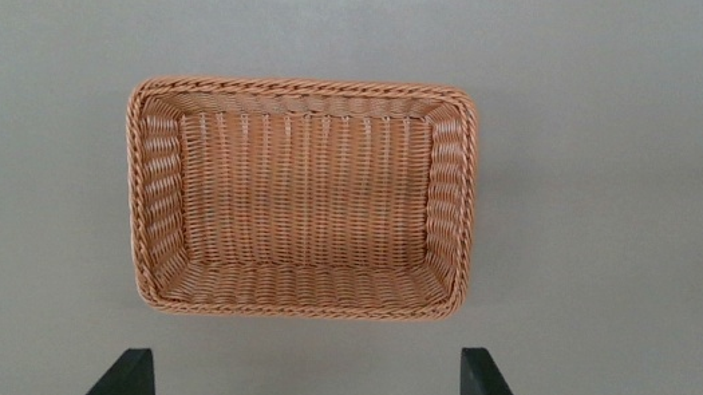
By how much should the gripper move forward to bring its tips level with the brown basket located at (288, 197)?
Still 41.1 cm.
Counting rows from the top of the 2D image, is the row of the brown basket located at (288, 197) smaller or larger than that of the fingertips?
The row number is smaller for the brown basket located at (288, 197).
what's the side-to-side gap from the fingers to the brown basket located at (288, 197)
That's 4.9 cm left.
